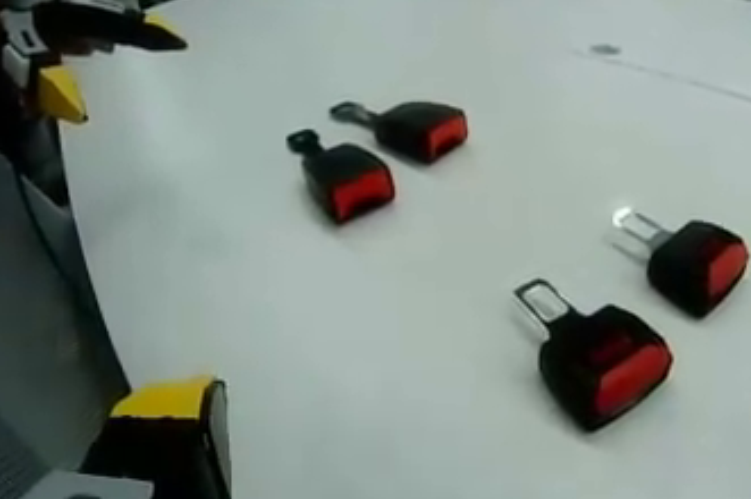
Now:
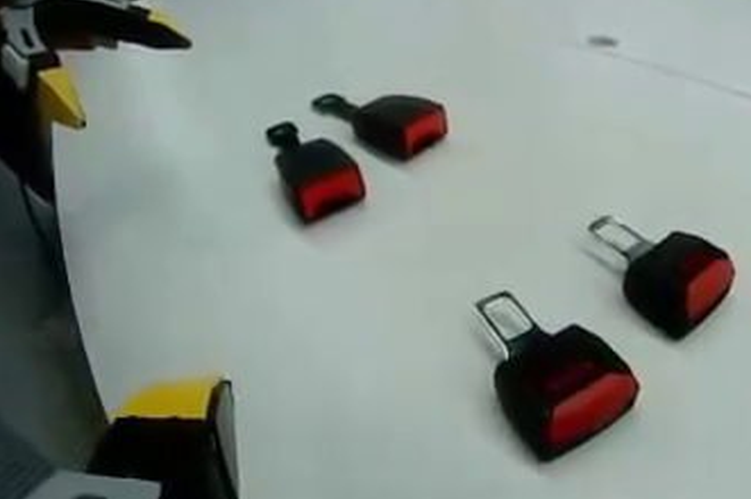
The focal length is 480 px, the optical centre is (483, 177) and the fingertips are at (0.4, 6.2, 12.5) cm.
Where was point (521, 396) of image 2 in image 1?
[566, 372]
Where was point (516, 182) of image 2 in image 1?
[537, 182]
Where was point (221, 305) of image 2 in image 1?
[256, 303]
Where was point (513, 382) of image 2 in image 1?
[558, 359]
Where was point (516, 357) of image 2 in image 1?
[556, 338]
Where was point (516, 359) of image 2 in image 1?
[557, 339]
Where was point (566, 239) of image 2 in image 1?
[589, 232]
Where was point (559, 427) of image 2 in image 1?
[605, 396]
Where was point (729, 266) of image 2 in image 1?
[743, 250]
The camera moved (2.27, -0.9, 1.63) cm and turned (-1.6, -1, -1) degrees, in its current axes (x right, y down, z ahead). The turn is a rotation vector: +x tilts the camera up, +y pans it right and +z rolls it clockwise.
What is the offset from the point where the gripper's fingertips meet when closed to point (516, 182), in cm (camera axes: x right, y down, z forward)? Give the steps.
Match in image 1: (537, 182)
Lens distortion: small
Without the rotation = (537, 182) rotated by (1.6, 1, 1) degrees = (546, 170)
Shift in x = 546 - 516 = 30 px
Pixels from centre = 546 - 483 = 63 px
Depth = (focal length × move right - pixels from centre × move ahead) / shift = (480 × 2.27 - 63 × 1.63) / 30 = (1089.6 - 102.69) / 30 = 986.91 / 30 = 32.9 cm
Right of the camera = (x - centre x) × depth / focal length = (516 - 483) × 32.9 / 480 = 2.3 cm
Down from the camera = (y - centre y) × depth / focal length = (182 - 177) × 32.9 / 480 = 0.3 cm
From the fingertips = (right, down, depth) - fingertips = (2.3, 0.3, 32.9) - (0.4, 6.2, 12.5) = (1.9, -5.9, 20.4) cm
If I closed now, would that point be between the fingertips? no
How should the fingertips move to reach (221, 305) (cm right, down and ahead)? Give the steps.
Match in image 1: (256, 303)
Lens distortion: too large to triangulate
Depth ≈ 24.4 cm
Right of the camera ≈ -15.3 cm
Down from the camera ≈ 7.5 cm
From the fingertips = (right, down, depth) - fingertips = (-15.3, 7.5, 24.4) - (0.4, 6.2, 12.5) = (-15.7, 1.3, 11.9) cm
If I closed now, would that point be between the fingertips? no
